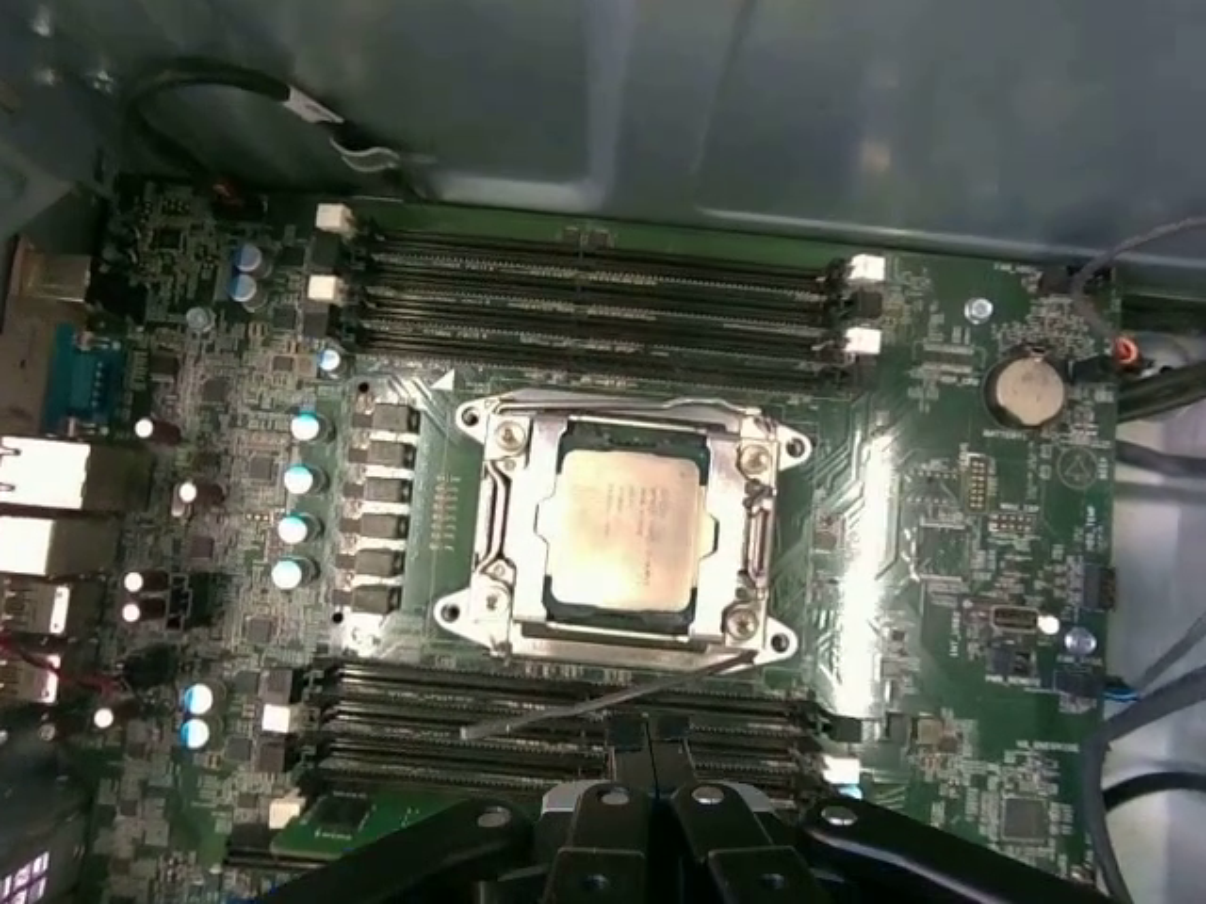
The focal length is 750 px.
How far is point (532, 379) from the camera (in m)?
0.217
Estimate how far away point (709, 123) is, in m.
0.169
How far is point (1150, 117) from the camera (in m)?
0.150
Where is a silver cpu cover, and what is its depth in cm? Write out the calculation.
Location: (622, 554)
Edges: (477, 520), (769, 540)
Span in the image = √((769 − 477)² + (540 − 520)²) = 293 px
Real span ≈ 8.2 cm
Distance from the camera = focal length × real span / span in the image = 750 × 8.2 / 293 = 21.0 cm
